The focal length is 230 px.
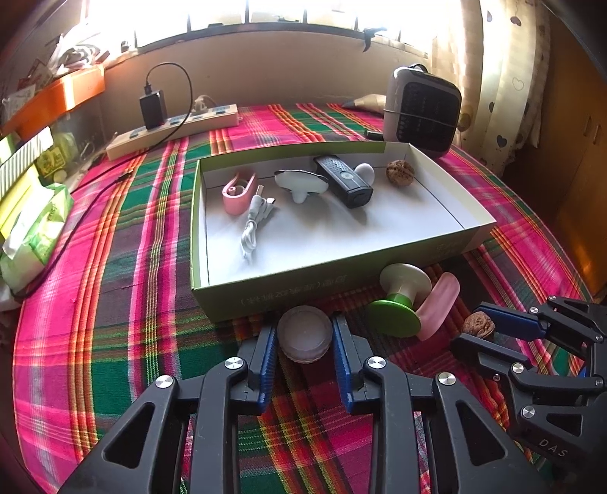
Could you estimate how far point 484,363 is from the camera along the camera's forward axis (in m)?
0.09

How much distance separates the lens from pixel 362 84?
1.609 ft

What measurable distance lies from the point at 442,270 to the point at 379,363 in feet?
0.40

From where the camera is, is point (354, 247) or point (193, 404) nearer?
point (193, 404)

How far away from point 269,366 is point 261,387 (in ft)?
0.04

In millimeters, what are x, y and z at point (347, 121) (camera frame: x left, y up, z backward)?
(-84, 257, -382)

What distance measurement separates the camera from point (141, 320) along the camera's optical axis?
12.3 centimetres

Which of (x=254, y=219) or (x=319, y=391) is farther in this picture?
(x=254, y=219)

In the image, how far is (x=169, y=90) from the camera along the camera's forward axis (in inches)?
14.69

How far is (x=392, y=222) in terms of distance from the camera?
191 mm

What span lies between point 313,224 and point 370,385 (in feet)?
0.44

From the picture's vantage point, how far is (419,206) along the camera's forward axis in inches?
8.27

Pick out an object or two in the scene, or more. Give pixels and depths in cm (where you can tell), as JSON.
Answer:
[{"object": "cloth", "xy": [114, 266], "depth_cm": 14.7}, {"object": "round jar", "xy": [305, 334], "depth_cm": 10.8}, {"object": "spool", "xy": [398, 300]}, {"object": "heater", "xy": [421, 110], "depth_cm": 24.3}, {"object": "box", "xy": [288, 292], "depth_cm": 12.2}]

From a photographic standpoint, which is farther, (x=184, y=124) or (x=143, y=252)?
(x=184, y=124)

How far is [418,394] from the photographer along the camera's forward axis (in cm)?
6.3

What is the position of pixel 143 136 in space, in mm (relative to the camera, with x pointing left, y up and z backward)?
(268, 204, -286)

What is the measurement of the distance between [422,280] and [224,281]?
120 millimetres

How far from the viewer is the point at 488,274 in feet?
0.53
